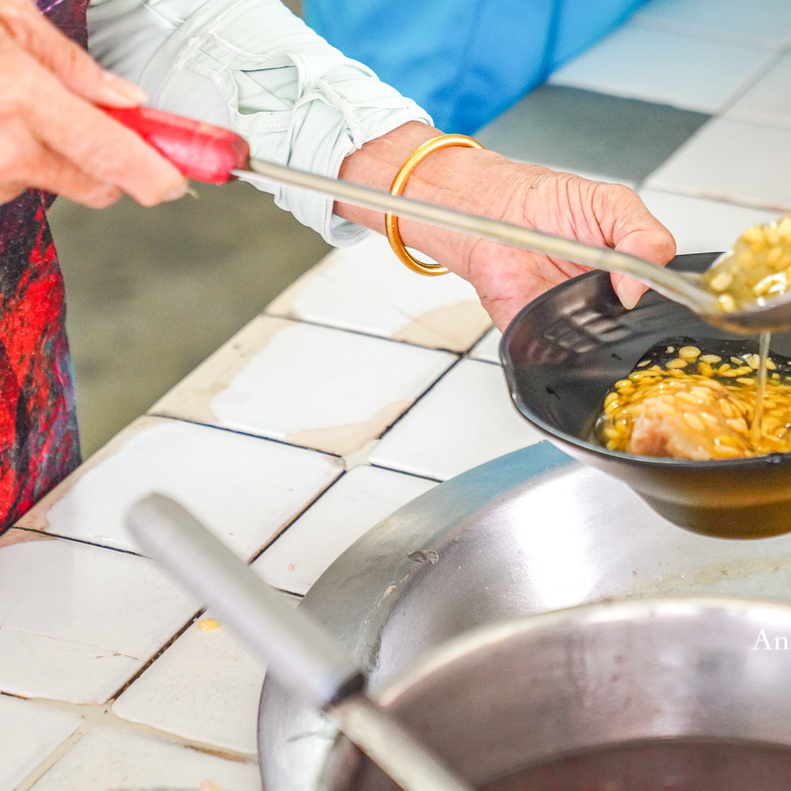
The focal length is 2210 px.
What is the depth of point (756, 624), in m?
0.74
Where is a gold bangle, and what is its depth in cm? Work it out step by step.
Position in the image: (403, 185)
Edge pixels: (403, 265), (436, 136)
Size in pixels = √((436 − 403)² + (265 − 136)²) = 133 px
Actual size ≈ 5.5 cm
Depth = focal length × actual size ÷ size in pixels = 2210 × 5.5 ÷ 133 = 91.4 cm
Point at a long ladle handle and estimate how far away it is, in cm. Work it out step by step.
Position in the image: (232, 157)
Edge pixels: (102, 108), (713, 296)
Size in pixels = √((713 − 102)² + (296 − 108)²) = 639 px
Actual size ≈ 20.3 cm
Depth = focal length × actual size ÷ size in pixels = 2210 × 20.3 ÷ 639 = 70.2 cm
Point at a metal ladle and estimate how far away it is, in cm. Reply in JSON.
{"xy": [666, 281], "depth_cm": 75.0}
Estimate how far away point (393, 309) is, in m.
1.05
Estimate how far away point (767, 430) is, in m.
0.79
